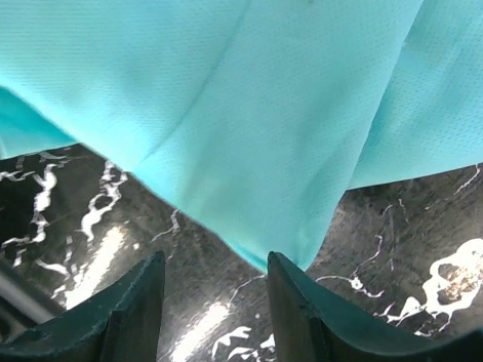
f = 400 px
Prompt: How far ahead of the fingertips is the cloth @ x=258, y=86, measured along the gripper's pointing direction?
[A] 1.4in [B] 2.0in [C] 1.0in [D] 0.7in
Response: [A]

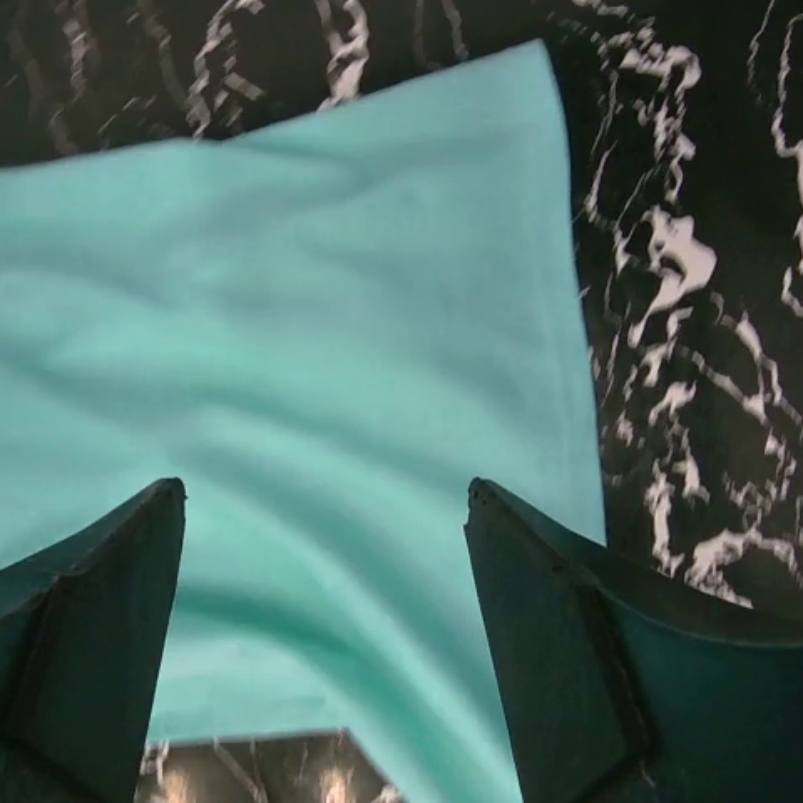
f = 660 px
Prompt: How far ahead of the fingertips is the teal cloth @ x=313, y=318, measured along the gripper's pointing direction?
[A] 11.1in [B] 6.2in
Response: [B]

